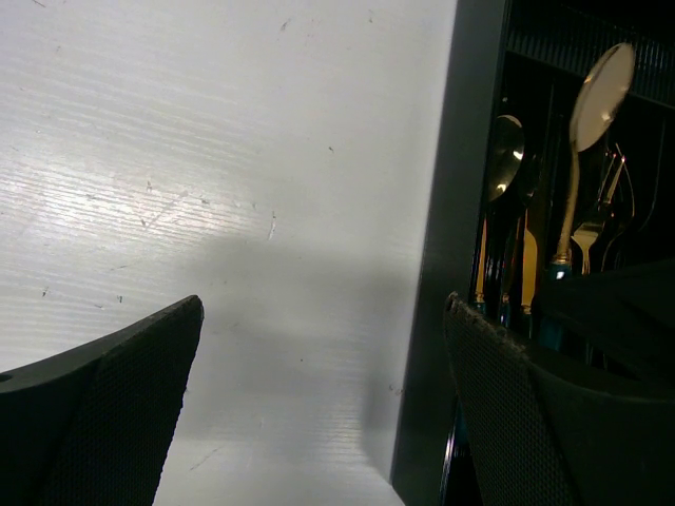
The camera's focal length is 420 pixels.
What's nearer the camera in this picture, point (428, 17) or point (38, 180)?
Point (38, 180), it seems.

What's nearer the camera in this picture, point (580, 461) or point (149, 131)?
Point (580, 461), it seems.

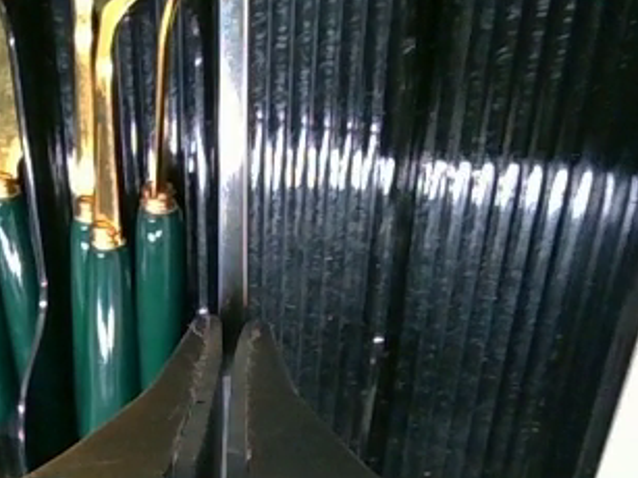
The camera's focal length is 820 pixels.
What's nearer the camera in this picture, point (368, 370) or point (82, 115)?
Point (82, 115), it seems.

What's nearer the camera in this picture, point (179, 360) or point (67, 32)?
Point (179, 360), it seems.

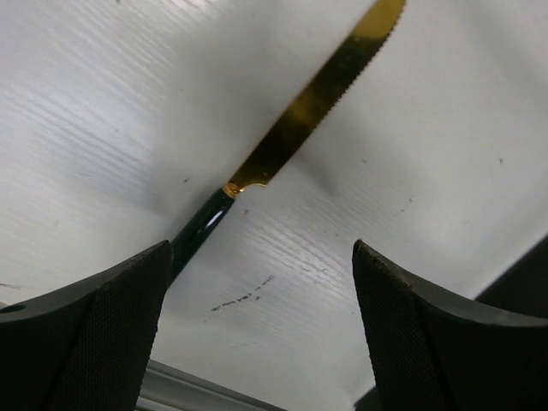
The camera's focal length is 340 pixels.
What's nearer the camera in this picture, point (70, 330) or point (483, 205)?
Point (70, 330), it seems.

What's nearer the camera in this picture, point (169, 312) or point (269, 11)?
Point (269, 11), it seems.

